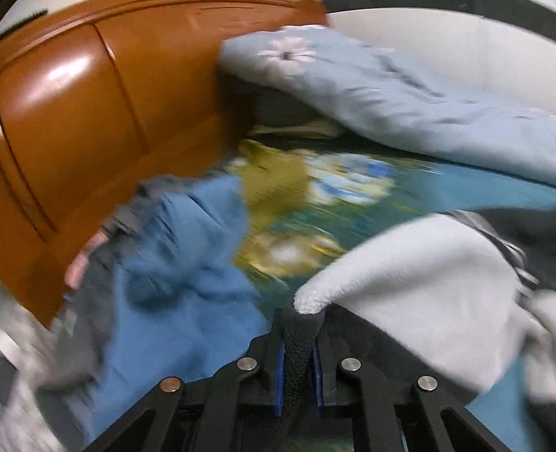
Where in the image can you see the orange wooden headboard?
[68,134]

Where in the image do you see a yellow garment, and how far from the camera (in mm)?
[274,170], 408 mm

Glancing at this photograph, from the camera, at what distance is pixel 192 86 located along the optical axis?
0.532 m

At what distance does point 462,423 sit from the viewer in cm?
3.5

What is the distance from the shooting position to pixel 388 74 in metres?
0.590

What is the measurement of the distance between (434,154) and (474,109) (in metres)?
0.284

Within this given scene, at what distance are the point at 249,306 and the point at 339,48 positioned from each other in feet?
2.183

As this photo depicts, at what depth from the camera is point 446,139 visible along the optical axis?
41.2 cm

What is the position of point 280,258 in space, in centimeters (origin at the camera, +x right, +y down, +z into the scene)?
(0.3, 4.3, 32.7)

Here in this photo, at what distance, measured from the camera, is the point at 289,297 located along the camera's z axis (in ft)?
0.898

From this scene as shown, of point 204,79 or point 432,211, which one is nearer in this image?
point 432,211

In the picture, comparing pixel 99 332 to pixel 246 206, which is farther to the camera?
pixel 246 206

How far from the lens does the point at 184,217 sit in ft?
0.709

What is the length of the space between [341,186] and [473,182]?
0.266 metres

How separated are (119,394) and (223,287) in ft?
0.520

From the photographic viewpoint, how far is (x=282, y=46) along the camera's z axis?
1.599 ft

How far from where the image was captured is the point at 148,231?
0.219m

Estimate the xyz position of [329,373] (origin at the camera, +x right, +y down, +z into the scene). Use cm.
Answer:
(1.5, 4.4, 6.5)

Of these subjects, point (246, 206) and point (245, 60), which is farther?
point (245, 60)
